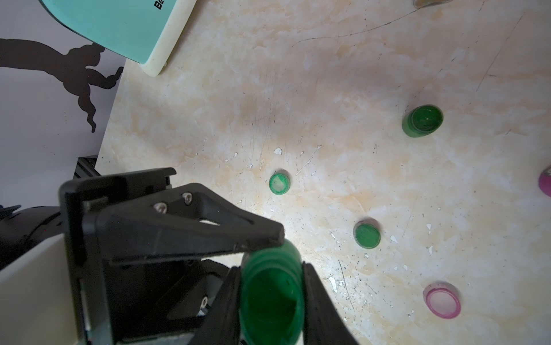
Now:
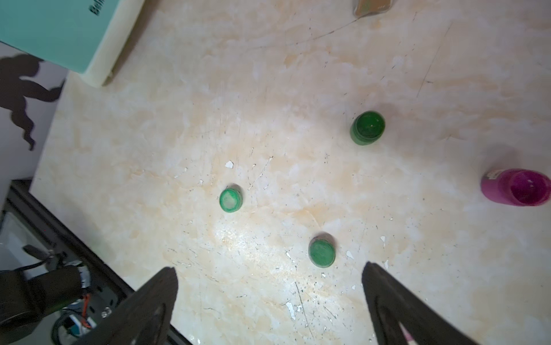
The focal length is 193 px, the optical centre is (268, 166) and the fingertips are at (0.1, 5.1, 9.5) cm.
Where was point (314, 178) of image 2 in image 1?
[362, 166]
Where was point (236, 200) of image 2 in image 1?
[285, 184]
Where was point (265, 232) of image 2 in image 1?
[311, 214]
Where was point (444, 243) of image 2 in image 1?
[493, 234]
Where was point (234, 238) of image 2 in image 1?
[281, 217]
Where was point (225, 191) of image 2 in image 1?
[275, 176]
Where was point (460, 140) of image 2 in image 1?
[520, 135]
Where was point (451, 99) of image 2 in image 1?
[514, 94]
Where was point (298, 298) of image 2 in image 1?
[340, 274]
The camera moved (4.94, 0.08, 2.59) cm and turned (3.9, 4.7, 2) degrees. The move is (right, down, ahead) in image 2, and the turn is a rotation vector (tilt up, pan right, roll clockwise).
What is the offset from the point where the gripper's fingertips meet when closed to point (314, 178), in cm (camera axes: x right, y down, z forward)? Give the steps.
In image 1: (362, 166)
Lens distortion: small
Corrected for the turn = (362, 166) rotated by (-3.9, -4.7, -2) degrees = (343, 176)
Parallax in x = 343 - 314 = 29 px
Pixels from centre = 343 - 268 = 75 px
Depth = (focal length · move right - pixels from centre · move ahead) / parallax = (193 · 4.94 - 75 · 2.59) / 29 = (953.42 - 194.25) / 29 = 759.17 / 29 = 26.2 cm
Right of the camera = (x - centre x) · depth / focal length = (314 - 268) · 26.2 / 193 = 6.2 cm
Down from the camera = (y - centre y) · depth / focal length = (178 - 166) · 26.2 / 193 = 1.6 cm
From the fingertips = (right, down, depth) - fingertips = (6.2, 1.6, 26.2) - (0.1, 5.1, 9.5) = (6.1, -3.5, 16.7) cm
Between the fingers? no
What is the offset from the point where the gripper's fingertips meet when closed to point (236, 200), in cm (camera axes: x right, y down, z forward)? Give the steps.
In image 1: (285, 184)
Lens distortion: small
Corrected for the turn = (285, 184) rotated by (-3.9, -4.7, -2) degrees = (270, 197)
Parallax in x = 270 - 236 = 34 px
Pixels from centre = 270 - 268 = 2 px
Depth = (focal length · move right - pixels from centre · move ahead) / parallax = (193 · 4.94 - 2 · 2.59) / 34 = (953.42 - 5.18) / 34 = 948.24 / 34 = 27.9 cm
Right of the camera ≈ -4.7 cm
Down from the camera ≈ 4.7 cm
From the fingertips = (right, down, depth) - fingertips = (-4.7, 4.7, 27.9) - (0.1, 5.1, 9.5) = (-4.8, -0.4, 18.4) cm
Between the fingers? no
